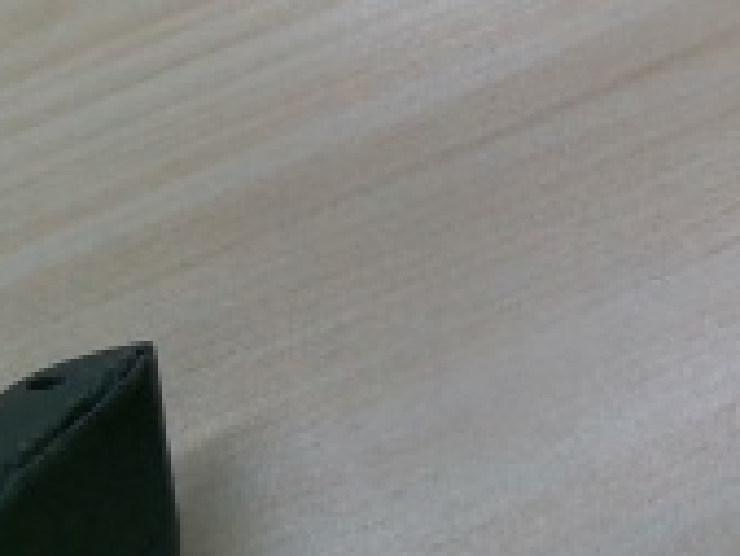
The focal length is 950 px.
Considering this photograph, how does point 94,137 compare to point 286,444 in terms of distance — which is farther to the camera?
point 94,137

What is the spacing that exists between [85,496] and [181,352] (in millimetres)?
41

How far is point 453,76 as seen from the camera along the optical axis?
13.2cm

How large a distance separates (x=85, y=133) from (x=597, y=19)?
7.2 cm

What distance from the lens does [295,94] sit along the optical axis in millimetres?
133

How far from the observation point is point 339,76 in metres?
0.134

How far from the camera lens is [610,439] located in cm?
10.3

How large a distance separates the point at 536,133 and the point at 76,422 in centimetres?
7.3

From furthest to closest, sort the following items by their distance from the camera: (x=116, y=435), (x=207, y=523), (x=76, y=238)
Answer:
(x=76, y=238) → (x=207, y=523) → (x=116, y=435)

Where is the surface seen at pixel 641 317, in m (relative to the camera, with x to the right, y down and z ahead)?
(0.032, 0.005, 0.110)

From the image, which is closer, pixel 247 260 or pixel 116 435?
pixel 116 435

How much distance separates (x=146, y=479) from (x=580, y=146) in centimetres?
7.0

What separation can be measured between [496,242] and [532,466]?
0.096 feet

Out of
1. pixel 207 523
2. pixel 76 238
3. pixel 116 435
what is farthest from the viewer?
pixel 76 238

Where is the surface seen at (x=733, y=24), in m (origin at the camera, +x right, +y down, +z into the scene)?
(0.052, -0.036, 0.131)

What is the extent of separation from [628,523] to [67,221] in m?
0.079

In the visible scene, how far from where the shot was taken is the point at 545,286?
0.373 ft

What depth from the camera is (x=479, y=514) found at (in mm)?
101

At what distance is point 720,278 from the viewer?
0.364 feet

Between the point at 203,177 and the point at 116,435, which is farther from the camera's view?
the point at 203,177

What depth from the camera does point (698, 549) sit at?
9.5 centimetres

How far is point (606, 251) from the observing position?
11.5cm

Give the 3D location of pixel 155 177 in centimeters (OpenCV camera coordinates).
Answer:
(-2.7, -1.3, 12.9)
